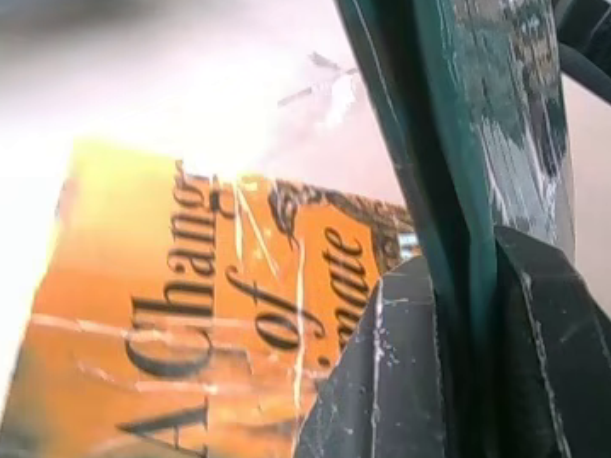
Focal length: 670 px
the spot at pixel column 234, row 143 depth estimate: 352 millimeters
direct distance the spot at pixel column 601, row 324–the spot at pixel column 234, row 143: 298 millimeters
measured depth of the spot at pixel column 388, row 327: 70 millimeters
measured depth of the spot at pixel column 388, row 137: 67 millimeters
